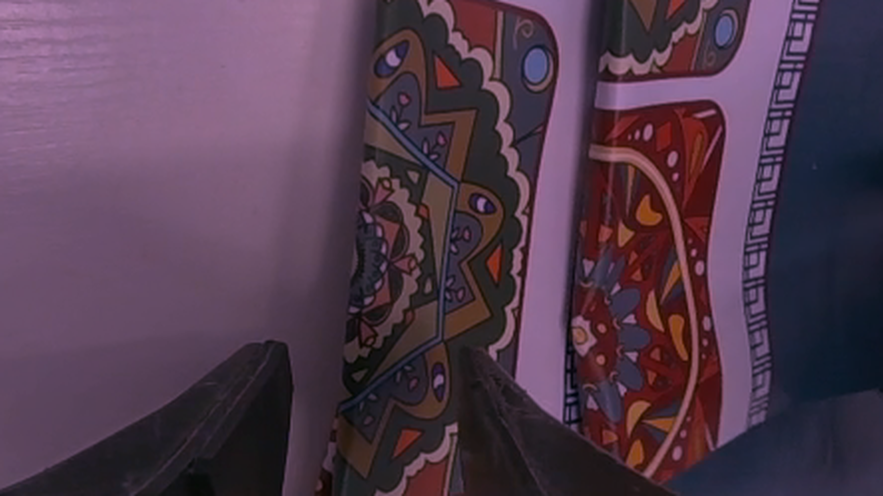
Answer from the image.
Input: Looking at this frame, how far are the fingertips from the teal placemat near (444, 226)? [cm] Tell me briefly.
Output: The teal placemat near (444, 226) lies roughly 3.3cm from the fingertips.
